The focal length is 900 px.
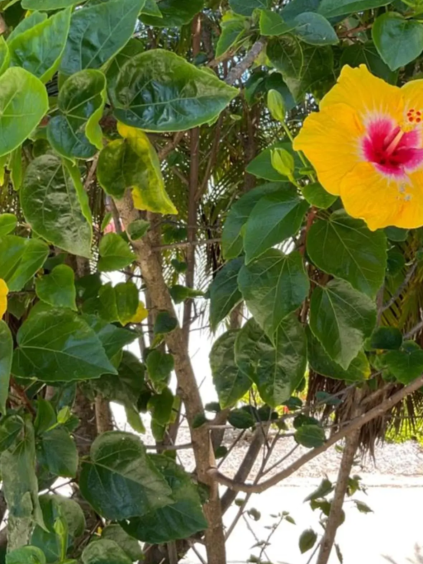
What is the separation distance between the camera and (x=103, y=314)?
86 cm

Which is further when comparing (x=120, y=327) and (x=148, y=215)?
(x=148, y=215)

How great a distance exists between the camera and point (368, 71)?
682 millimetres

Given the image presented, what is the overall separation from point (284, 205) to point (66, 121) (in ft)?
0.58

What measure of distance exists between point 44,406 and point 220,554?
551 millimetres

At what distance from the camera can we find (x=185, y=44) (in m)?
1.68

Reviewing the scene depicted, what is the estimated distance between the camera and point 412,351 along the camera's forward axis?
1021 millimetres

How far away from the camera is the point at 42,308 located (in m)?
0.71

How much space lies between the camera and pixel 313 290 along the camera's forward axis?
779mm

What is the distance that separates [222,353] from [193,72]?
1.37 ft

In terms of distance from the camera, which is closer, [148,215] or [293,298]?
[293,298]

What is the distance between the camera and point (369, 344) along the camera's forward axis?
1021 mm

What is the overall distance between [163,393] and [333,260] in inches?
18.1

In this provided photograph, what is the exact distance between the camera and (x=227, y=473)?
11.1ft

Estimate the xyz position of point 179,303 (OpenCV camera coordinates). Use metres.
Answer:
(-0.04, 0.03, 1.23)

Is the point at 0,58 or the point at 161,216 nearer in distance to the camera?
the point at 0,58

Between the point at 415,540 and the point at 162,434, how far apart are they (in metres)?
2.20

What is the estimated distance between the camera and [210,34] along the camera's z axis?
163 cm

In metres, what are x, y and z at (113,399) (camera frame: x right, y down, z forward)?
(-0.11, 0.13, 0.99)

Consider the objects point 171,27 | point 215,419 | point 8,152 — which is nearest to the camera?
point 8,152

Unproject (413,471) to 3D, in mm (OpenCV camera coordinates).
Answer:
(887, 827, 4039)

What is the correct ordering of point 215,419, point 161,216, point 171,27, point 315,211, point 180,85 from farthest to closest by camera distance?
point 161,216 > point 215,419 > point 171,27 > point 315,211 > point 180,85

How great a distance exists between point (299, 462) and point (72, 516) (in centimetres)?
38
